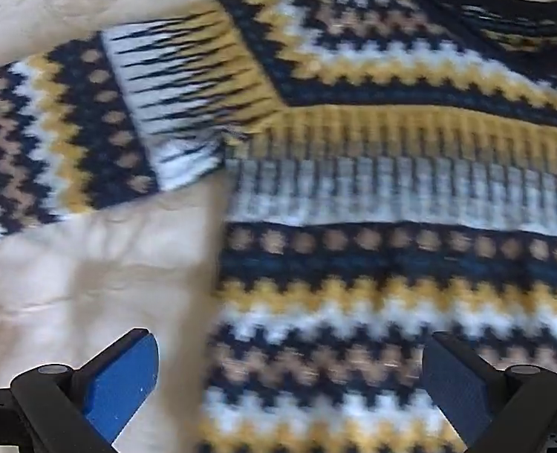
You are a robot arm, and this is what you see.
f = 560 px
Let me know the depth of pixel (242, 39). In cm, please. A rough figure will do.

Roughly 35 cm

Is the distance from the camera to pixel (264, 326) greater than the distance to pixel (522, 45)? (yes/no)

No

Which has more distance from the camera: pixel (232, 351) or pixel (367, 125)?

Pixel (367, 125)

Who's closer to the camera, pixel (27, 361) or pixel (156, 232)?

Pixel (27, 361)

